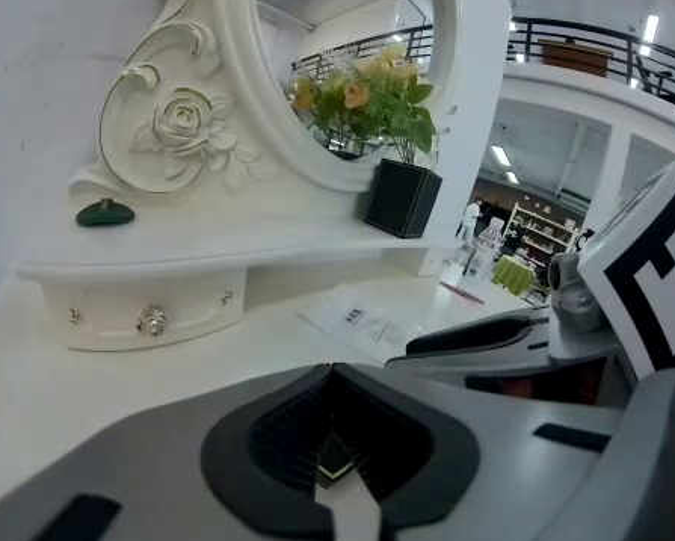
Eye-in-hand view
Looking at the point at <402, 420> and the point at <200, 141>, what sits nearer the lens is the point at <402, 420>.
The scene depth at the point at <269, 337> is 22.1 centimeters.
Seen from the camera, the point at <480, 71> lies further off than the point at <159, 319> by about 38.5 centimeters.
Between the point at <332, 336> and the point at <462, 393>, the one closer to the camera is the point at <462, 393>.
The distance separating the point at <332, 336> and the point at <462, 393> is roughly 18.2 centimeters.
A straight line from the point at <402, 420> to the point at <269, 337> would be 17.9 centimeters long.
In the real scene, the point at <159, 319> and the point at <200, 141> are separated by 18.3 centimeters, point to point.
